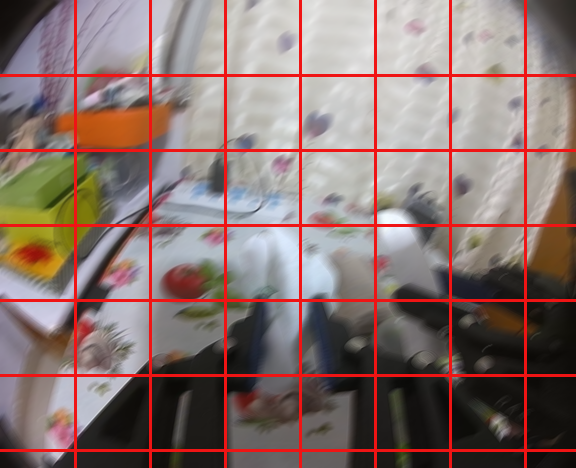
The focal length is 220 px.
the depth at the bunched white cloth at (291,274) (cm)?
Maybe 11.1 cm.
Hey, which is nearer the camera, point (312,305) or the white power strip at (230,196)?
Going with point (312,305).
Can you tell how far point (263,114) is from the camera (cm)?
Estimated at 44.2 cm.
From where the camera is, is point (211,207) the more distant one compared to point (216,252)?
Yes
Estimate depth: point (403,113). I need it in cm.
The camera is 45.4 cm from point (403,113).
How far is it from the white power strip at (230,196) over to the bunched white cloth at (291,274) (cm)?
Best guess: 38.8 cm.
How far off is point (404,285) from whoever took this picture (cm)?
It's about 11.4 cm away.
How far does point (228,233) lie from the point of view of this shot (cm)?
About 40.0 cm from the camera.
